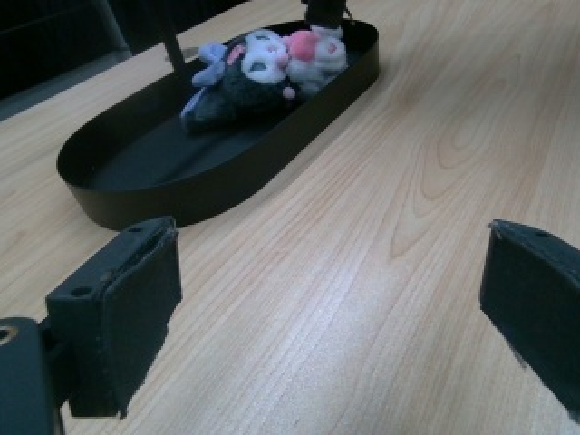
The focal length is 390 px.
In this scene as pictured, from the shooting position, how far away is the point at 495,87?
286 mm

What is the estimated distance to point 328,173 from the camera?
243 mm

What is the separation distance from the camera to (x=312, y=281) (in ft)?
0.593

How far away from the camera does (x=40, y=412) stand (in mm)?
47

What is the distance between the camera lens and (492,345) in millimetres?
143

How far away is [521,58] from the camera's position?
316mm

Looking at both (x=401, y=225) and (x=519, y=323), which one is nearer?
(x=519, y=323)

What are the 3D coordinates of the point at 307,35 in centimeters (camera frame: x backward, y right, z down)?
(-28.5, 1.3, -13.2)

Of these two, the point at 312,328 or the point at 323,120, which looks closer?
the point at 312,328

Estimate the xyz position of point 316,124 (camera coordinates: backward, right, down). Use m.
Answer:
(-0.273, 0.018, -0.065)

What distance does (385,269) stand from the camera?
17.8 cm

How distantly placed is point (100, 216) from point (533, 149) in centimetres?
25.6

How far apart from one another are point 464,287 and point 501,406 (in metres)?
0.049

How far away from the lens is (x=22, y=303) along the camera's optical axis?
204mm

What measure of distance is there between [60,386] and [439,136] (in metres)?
0.243

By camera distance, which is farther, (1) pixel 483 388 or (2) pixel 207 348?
(2) pixel 207 348

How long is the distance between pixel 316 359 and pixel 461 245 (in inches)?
3.37

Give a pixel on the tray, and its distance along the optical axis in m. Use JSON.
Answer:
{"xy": [182, 182], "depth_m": 0.212}
